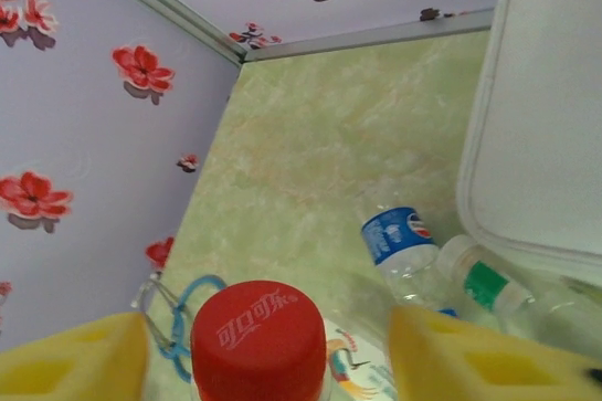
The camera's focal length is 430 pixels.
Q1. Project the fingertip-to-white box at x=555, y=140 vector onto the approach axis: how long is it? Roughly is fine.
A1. 193 millimeters forward.

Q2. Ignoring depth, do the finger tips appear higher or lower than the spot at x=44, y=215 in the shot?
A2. Lower.

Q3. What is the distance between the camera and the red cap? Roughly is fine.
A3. Around 87 millimeters.

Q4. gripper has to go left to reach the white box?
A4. no

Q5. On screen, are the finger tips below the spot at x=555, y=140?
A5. Yes.

